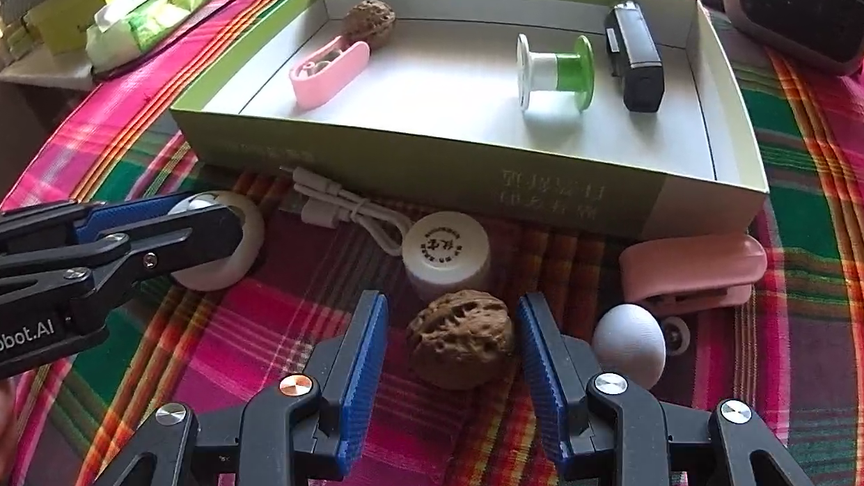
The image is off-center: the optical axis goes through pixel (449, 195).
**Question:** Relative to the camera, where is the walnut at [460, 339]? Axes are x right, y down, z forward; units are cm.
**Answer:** (0.3, 3.6, 10.4)

